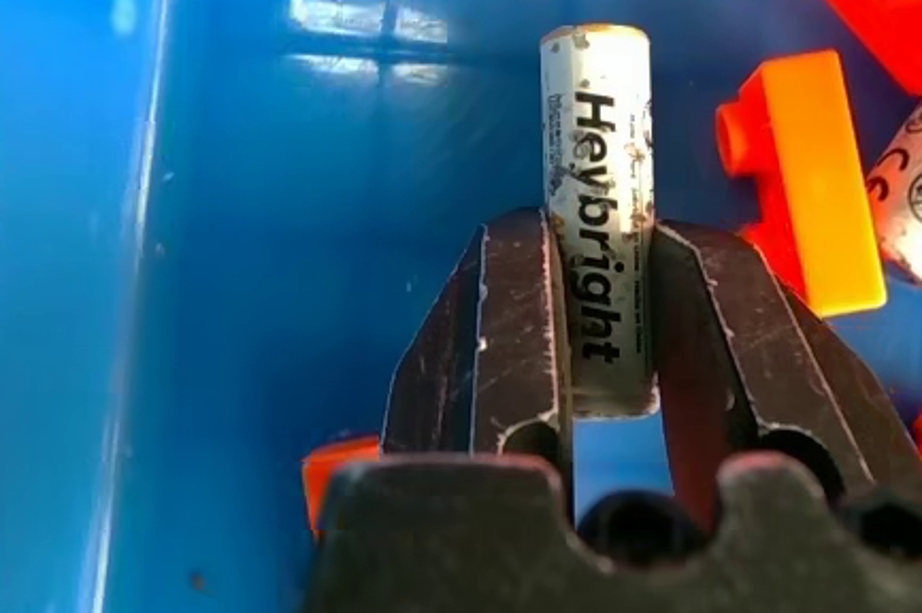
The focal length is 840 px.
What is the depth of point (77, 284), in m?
0.097
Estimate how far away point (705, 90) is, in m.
0.110
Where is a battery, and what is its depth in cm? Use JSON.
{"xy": [595, 64], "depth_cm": 10.7}
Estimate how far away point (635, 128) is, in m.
0.107
